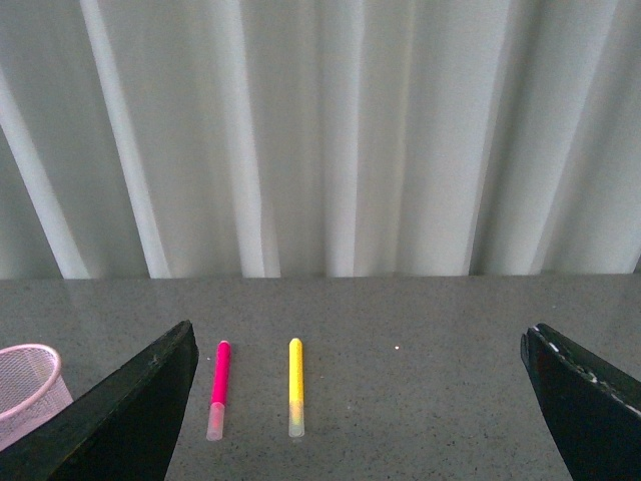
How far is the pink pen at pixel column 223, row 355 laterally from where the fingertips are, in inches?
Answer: left by 5.0
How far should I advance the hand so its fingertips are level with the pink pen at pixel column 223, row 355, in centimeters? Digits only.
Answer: 27.3
